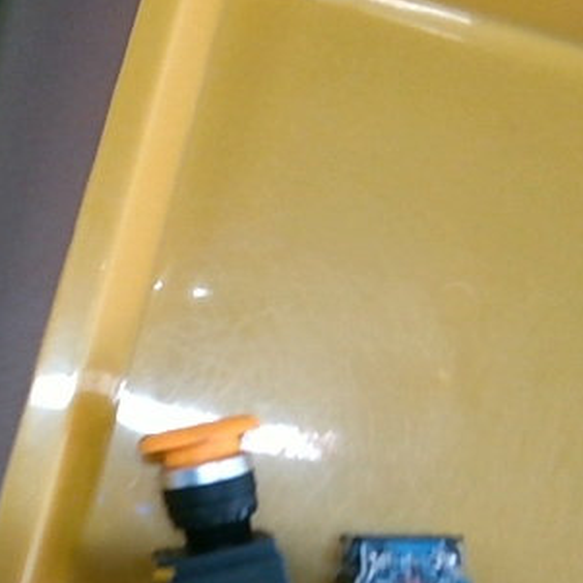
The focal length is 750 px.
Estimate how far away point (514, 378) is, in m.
0.268
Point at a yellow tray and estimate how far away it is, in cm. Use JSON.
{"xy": [467, 200], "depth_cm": 27.4}
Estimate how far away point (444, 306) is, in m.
0.268
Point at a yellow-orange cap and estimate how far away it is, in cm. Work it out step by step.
Position in the image: (204, 442)
Edge pixels: (143, 457), (245, 433)
Size in pixels = sqrt((245 - 143)^2 + (457 - 433)^2) = 105 px
Physical size: about 3.4 cm
Depth = focal length * physical size / size in pixels = 750 * 3.4 / 105 = 24.3 cm
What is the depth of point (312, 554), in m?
0.253
